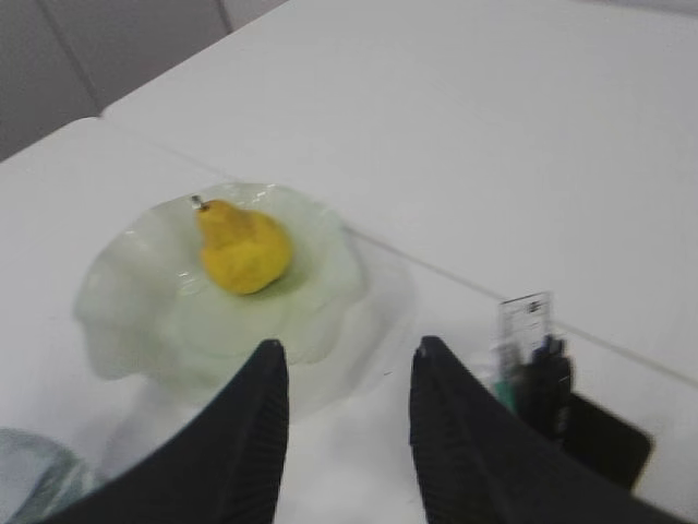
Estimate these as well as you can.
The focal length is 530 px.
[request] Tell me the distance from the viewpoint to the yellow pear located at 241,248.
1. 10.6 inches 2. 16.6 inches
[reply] 2
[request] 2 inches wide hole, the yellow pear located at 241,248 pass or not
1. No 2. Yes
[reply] 1
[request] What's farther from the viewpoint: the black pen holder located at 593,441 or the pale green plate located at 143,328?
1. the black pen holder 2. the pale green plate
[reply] 2
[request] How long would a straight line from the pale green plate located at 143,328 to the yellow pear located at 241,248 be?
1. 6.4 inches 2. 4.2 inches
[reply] 2
